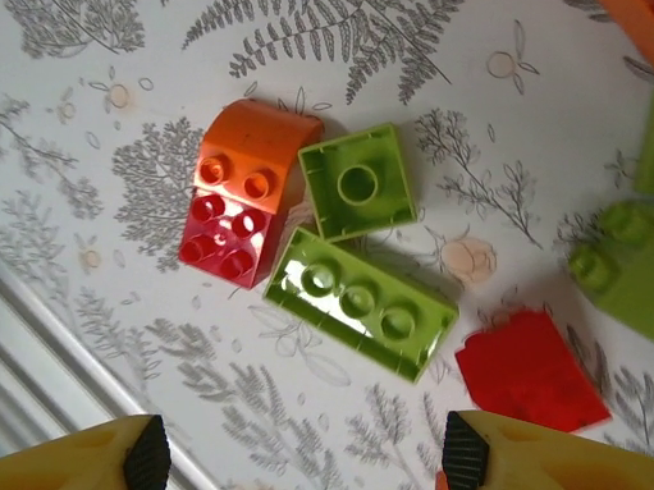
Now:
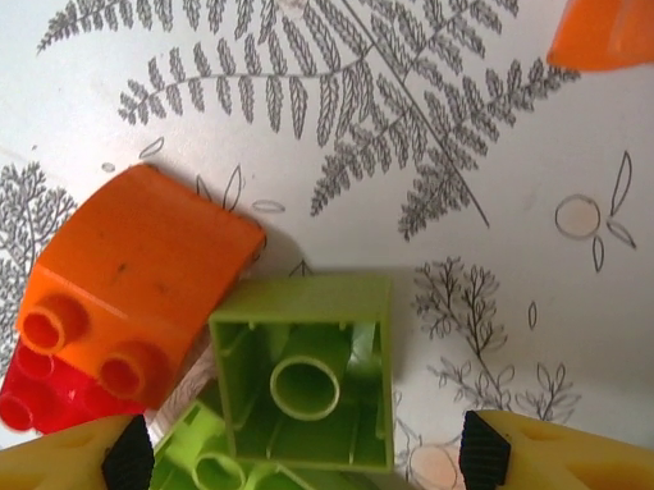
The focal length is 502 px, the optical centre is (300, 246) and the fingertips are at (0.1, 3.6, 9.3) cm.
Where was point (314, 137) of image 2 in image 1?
[341, 58]
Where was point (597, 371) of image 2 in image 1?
[542, 160]
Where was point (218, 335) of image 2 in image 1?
[303, 162]
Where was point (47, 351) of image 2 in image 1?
[213, 185]
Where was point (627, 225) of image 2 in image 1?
[530, 62]
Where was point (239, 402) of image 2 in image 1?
[322, 205]
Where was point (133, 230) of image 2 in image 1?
[249, 121]
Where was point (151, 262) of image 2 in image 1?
[262, 132]
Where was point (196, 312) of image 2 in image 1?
[290, 152]
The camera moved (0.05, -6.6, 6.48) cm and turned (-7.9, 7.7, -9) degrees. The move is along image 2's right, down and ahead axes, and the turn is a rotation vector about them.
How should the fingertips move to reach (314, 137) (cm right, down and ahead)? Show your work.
Same point in image 1: (341, 58)
Lens distortion: small
With the camera's turn undone = (341, 58) rotated by (7.9, -7.7, 9) degrees = (310, -20)
Parallax in y = -20 - 137 = -157 px
Pixels from centre = -20 - 246 = -266 px
Depth = (focal length * move down - pixels from centre * move ahead) / parallax = (502 * (-6.6) - (-266) * 6.48) / (-157) = (-3313.2 - (-1723.68)) / (-157) = -1589.52 / (-157) = 10.1 cm
Right of the camera = (x - centre x) * depth / focal length = (314 - 300) * 10.1 / 502 = 0.3 cm
Down from the camera = (y - centre y) * depth / focal length = (137 - 246) * 10.1 / 502 = -2.2 cm
From the fingertips = (right, down, depth) - fingertips = (0.3, -2.2, 10.1) - (0.1, 3.6, 9.3) = (0.2, -5.8, 0.8) cm
Between the fingers? no
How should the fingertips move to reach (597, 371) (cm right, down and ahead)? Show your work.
Same point in image 1: (542, 160)
Lens distortion: small
With the camera's turn undone = (542, 160) rotated by (7.9, -7.7, 9) degrees = (484, 127)
Parallax in y = 127 - 371 = -244 px
Pixels from centre = 127 - 246 = -119 px
Depth = (focal length * move down - pixels from centre * move ahead) / parallax = (502 * (-6.6) - (-119) * 6.48) / (-244) = (-3313.2 - (-771.12)) / (-244) = -2542.08 / (-244) = 10.4 cm
Right of the camera = (x - centre x) * depth / focal length = (597 - 300) * 10.4 / 502 = 6.2 cm
Down from the camera = (y - centre y) * depth / focal length = (371 - 246) * 10.4 / 502 = 2.6 cm
From the fingertips = (right, down, depth) - fingertips = (6.2, 2.6, 10.4) - (0.1, 3.6, 9.3) = (6.1, -1.0, 1.1) cm
Between the fingers? no
